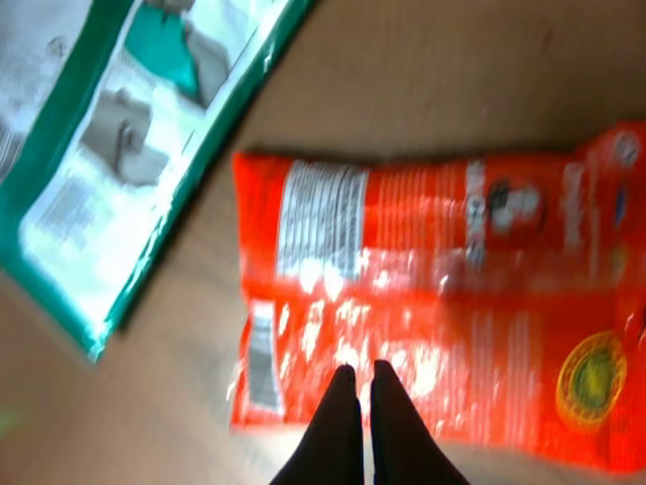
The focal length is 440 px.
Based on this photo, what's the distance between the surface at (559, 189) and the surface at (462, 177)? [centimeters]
3.1 cm

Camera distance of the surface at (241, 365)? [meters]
0.196 m

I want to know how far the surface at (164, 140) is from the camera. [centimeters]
17.5 cm

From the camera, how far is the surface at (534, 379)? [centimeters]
14.1 cm

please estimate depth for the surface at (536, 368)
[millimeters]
141 mm

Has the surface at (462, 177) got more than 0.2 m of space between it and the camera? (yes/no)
No

